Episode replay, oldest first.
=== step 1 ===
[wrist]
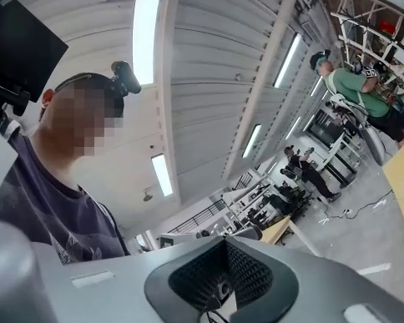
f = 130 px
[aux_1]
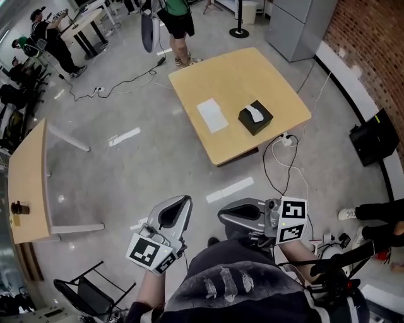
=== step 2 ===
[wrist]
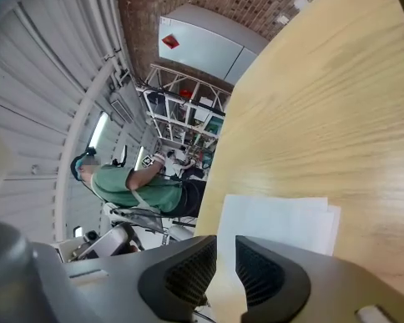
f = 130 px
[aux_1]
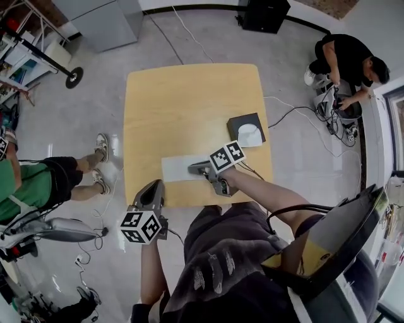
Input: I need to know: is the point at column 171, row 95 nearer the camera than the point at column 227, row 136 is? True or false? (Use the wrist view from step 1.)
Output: True
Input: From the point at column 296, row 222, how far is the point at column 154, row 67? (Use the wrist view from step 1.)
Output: Around 431 cm
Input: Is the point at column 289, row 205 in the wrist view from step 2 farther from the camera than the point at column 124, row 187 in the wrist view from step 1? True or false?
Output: False
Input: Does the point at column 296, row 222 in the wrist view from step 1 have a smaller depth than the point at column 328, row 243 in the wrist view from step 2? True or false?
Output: False
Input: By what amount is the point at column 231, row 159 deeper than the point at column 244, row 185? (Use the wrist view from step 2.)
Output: Around 8 cm
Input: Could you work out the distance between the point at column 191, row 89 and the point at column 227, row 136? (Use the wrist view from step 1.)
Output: Around 158 cm
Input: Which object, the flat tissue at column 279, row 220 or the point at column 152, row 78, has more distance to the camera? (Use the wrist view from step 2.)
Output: The point at column 152, row 78
